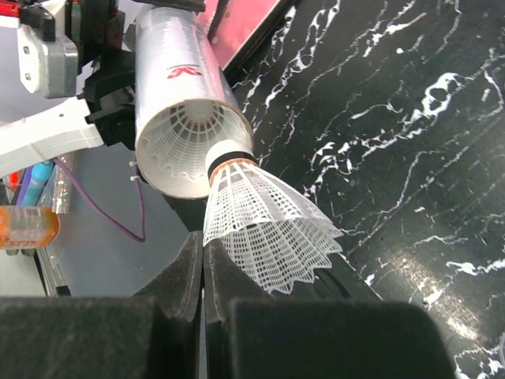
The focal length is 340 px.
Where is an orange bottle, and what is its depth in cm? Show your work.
Pixel: (11, 227)
Edges: (8, 205), (8, 249)
Size in the image = 249 - 205 = 44 px
Actual size ~ 10.0 cm
Distance = focal length * actual size / size in the image = 340 * 10.0 / 44 = 77.3 cm
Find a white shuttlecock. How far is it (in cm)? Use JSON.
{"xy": [267, 229], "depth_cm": 15.0}
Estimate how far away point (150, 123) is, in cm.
18.3
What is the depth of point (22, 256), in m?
2.541
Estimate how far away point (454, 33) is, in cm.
31.7
